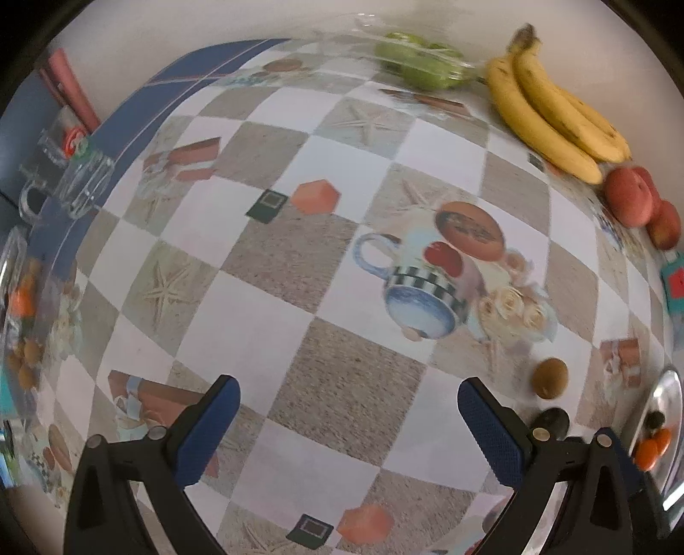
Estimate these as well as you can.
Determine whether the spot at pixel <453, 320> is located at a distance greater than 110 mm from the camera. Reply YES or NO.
YES
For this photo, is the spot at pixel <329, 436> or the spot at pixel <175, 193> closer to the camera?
the spot at pixel <329, 436>
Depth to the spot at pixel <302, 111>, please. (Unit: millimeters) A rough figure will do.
around 179 mm
